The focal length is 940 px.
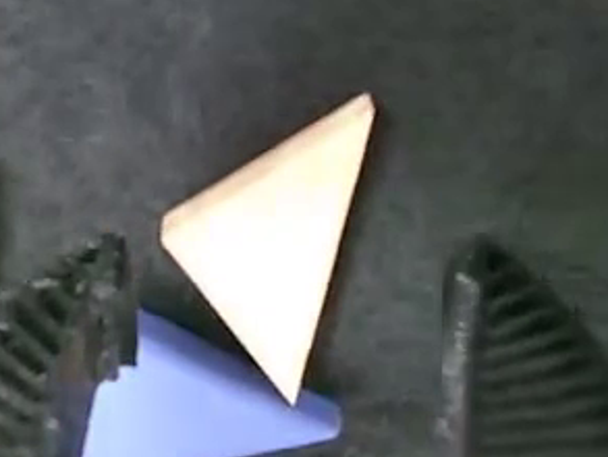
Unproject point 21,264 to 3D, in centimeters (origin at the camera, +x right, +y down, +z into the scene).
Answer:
(-4.4, 0.6, 14.4)

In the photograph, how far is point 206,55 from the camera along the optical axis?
5.04 inches

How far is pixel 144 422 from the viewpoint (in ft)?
0.498

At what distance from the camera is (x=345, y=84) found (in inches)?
5.17

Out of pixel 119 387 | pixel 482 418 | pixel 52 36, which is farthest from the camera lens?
pixel 119 387

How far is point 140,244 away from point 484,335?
2.23 inches

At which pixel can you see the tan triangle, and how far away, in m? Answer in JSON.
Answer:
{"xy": [272, 233], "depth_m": 0.135}

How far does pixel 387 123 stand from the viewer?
0.442 feet

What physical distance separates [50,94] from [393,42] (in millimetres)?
49

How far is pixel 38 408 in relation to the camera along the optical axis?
3.81 inches

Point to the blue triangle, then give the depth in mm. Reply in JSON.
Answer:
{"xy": [189, 410], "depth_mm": 151}

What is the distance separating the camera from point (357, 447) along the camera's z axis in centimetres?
16.5

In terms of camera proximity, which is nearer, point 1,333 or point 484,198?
point 1,333

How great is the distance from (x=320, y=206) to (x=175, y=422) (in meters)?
0.045

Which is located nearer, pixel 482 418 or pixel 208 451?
pixel 482 418

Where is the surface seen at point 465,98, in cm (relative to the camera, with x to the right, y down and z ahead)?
(2.2, -1.8, 13.3)

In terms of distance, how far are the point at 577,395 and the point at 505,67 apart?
48 millimetres

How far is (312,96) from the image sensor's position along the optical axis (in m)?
0.132

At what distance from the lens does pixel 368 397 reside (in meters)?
0.159
